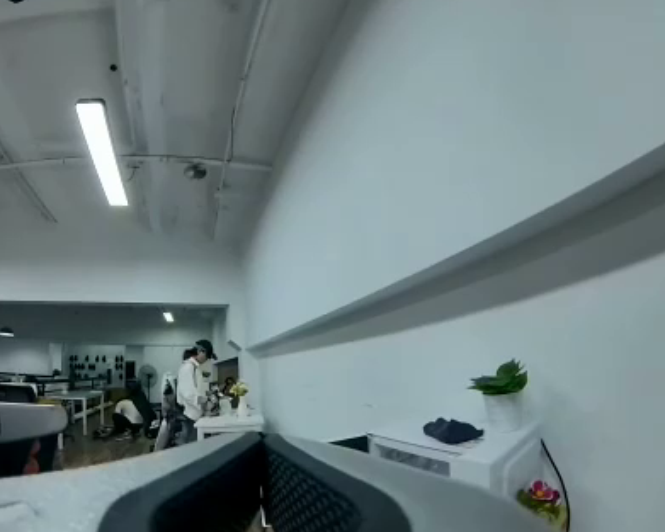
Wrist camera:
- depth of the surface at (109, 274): 260.1 centimetres
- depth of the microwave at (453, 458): 46.4 centimetres
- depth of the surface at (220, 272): 339.3 centimetres
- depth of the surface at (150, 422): 267.2 centimetres
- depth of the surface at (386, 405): 107.9 centimetres
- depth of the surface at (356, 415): 125.8 centimetres
